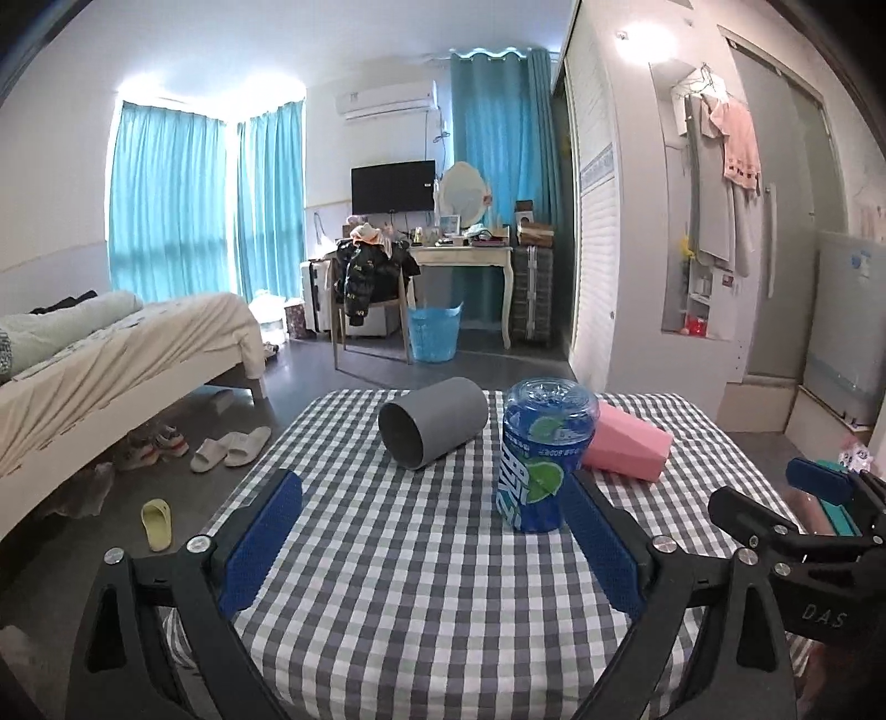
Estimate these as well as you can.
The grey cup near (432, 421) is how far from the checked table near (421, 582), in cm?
Best guess: 14.6 cm.
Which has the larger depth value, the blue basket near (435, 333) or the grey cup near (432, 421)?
The blue basket is further away.
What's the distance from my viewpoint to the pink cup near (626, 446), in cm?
27.7 cm, roughly.
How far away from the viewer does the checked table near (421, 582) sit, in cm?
The camera is 20.7 cm from the checked table near (421, 582).
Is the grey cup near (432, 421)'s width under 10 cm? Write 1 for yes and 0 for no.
1
